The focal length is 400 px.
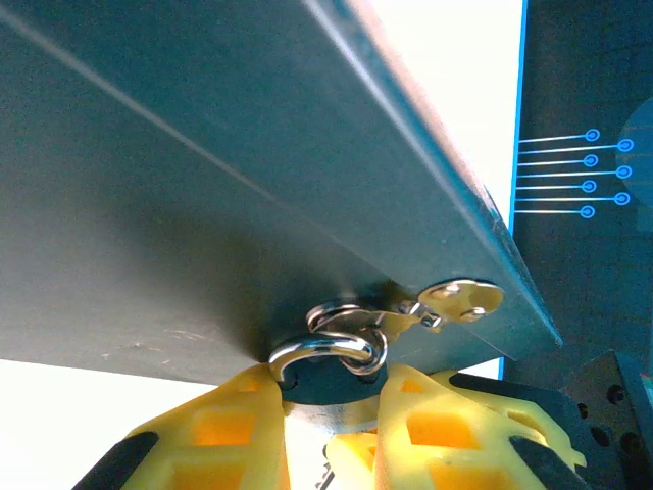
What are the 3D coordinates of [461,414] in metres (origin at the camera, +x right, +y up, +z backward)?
(0.023, -0.029, -0.067)

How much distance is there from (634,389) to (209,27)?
159mm

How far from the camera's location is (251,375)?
8.1 centimetres

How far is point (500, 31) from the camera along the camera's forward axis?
0.489m

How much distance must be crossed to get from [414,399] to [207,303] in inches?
1.63

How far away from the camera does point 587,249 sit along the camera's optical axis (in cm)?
56.1

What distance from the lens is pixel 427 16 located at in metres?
0.325

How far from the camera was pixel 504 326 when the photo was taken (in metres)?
0.095

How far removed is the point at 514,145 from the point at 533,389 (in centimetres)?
55.6

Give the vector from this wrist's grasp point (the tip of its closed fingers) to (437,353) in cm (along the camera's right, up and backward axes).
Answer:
(3.1, 0.3, -2.1)

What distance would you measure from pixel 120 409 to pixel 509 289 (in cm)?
14.5

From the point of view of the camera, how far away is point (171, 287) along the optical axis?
0.209 ft

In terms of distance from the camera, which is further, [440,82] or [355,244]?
[440,82]

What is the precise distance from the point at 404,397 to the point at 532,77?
2.267 feet

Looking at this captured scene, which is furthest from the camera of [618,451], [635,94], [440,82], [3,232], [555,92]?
[555,92]

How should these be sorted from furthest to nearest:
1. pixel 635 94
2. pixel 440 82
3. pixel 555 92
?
pixel 555 92
pixel 635 94
pixel 440 82

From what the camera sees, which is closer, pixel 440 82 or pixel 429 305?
pixel 429 305

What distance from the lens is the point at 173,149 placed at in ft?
0.135

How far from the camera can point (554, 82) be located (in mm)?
599

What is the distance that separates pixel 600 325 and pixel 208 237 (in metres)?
0.643

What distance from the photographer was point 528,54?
62.5 centimetres

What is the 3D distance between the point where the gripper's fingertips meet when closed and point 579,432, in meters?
0.079

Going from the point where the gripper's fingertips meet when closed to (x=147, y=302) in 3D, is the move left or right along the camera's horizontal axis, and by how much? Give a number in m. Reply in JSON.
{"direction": "left", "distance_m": 0.032}

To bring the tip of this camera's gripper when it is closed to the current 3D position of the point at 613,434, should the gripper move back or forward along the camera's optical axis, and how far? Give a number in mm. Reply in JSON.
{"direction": "forward", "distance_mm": 28}

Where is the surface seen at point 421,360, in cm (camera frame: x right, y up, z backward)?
(2.8, -3.5, -11.8)

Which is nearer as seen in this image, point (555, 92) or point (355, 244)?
point (355, 244)

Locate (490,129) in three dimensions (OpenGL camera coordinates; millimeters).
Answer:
(196, 138, -472)
